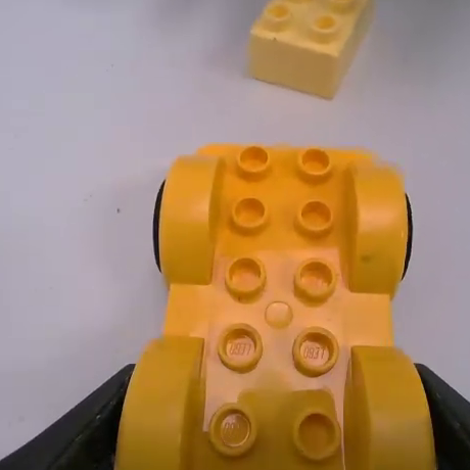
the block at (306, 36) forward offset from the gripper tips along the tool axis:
7.9 centimetres
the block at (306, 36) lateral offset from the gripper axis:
Right 1.3 centimetres
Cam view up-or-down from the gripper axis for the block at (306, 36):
Up
